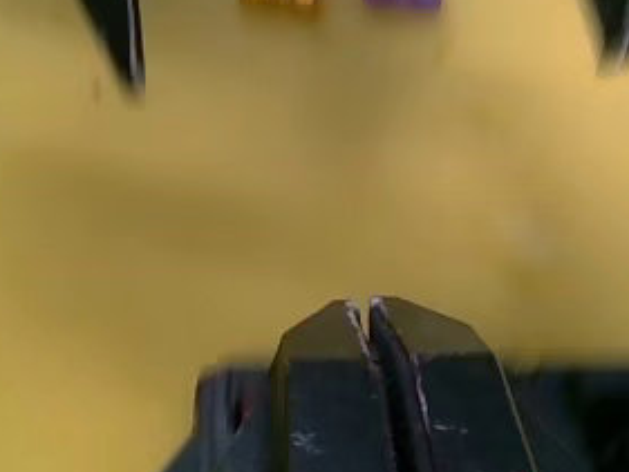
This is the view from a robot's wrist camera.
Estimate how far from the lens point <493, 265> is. 0.168m
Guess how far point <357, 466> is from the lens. 0.064m
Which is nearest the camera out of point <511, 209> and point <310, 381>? point <310, 381>
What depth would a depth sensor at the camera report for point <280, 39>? 0.201m
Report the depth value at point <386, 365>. 0.077m
